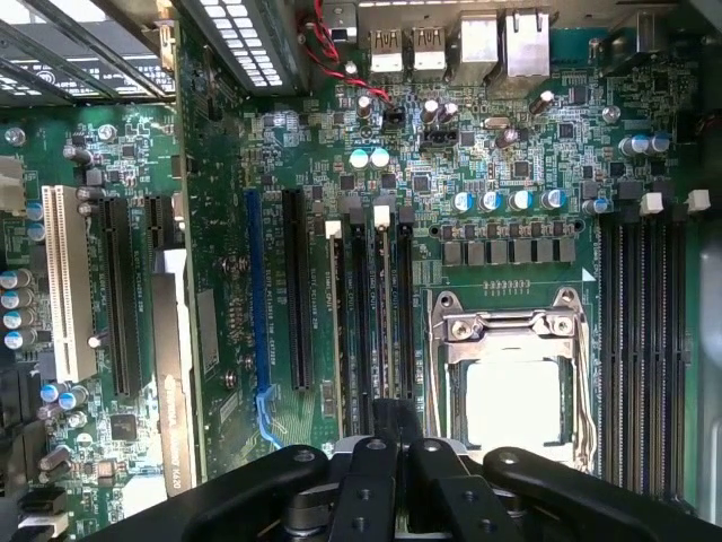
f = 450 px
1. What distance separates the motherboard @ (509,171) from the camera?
20.1 cm.
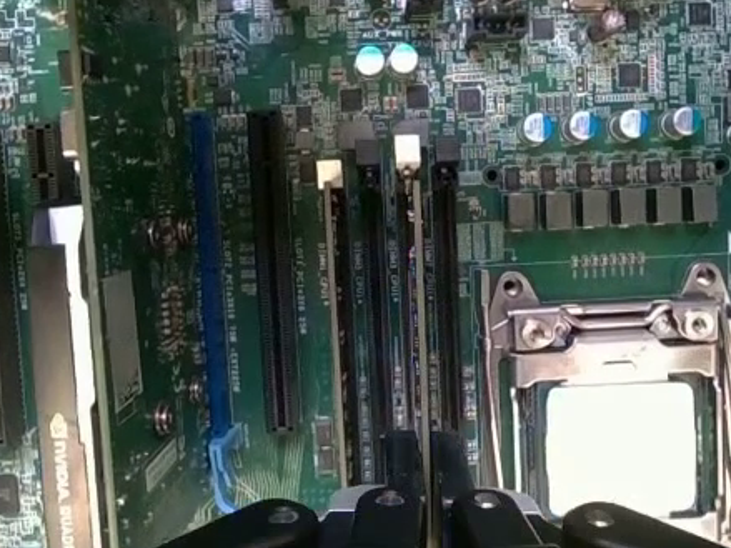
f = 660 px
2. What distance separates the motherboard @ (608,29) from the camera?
17.2 cm.
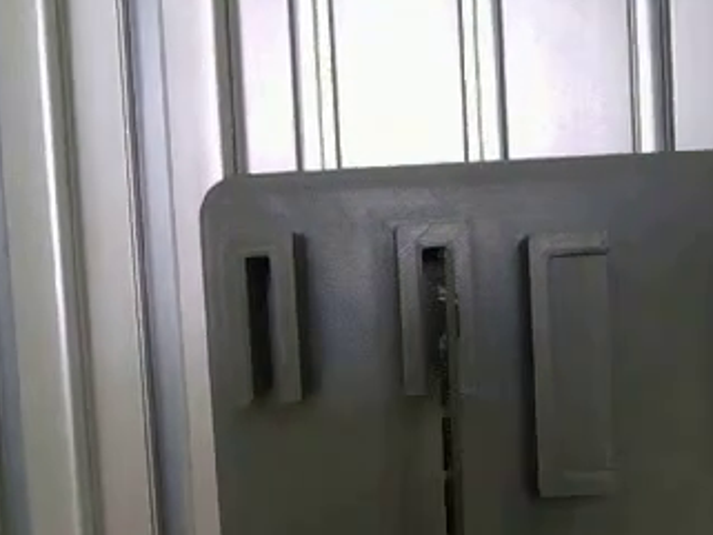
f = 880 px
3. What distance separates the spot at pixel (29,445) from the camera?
20.9 cm.
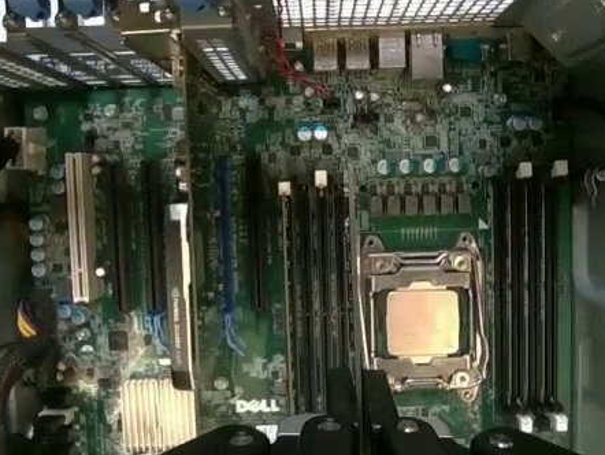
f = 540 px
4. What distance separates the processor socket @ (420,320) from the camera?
31.5 cm.
